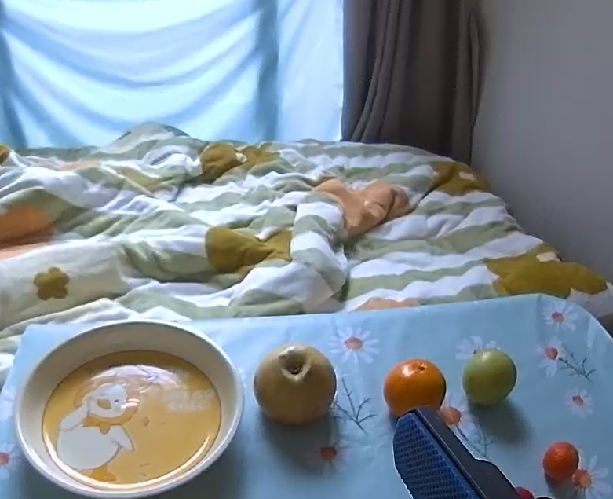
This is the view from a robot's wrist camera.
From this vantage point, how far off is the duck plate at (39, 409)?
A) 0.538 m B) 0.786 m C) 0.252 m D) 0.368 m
D
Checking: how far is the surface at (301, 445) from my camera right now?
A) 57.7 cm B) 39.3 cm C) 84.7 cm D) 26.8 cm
B
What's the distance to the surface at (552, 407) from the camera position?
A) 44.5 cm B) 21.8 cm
A
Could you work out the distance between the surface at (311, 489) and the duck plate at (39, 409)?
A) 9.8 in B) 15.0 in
A
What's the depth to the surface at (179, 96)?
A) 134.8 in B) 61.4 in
B
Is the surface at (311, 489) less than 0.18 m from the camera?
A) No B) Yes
A
